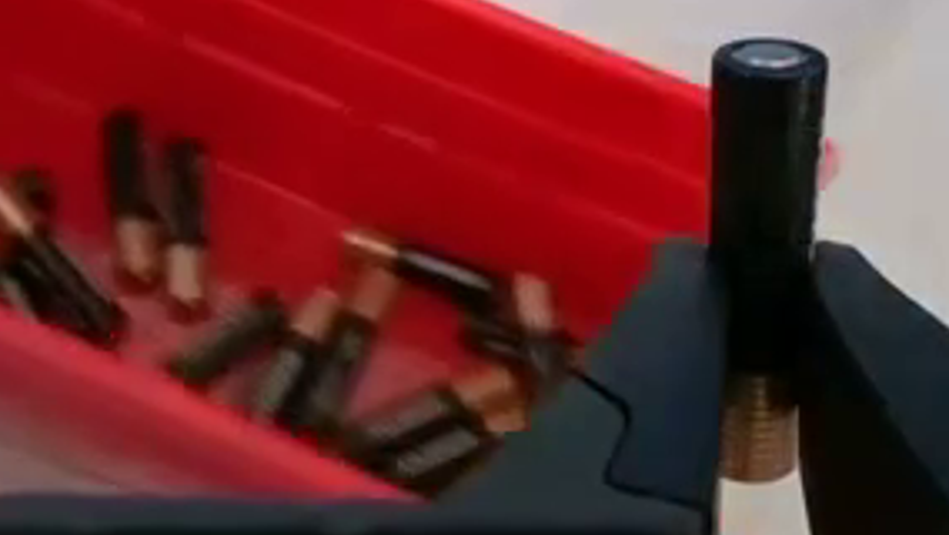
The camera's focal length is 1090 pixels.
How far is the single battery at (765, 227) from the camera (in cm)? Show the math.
Physical size ≈ 4.1 cm
Endpoints: (758, 480), (771, 39)
Apparent size = √((771 − 758)² + (480 − 39)²) = 441 px
Distance = focal length × physical size / apparent size = 1090 × 4.1 / 441 = 10.1 cm
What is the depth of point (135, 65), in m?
0.256
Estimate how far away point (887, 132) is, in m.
0.359
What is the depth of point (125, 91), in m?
0.265
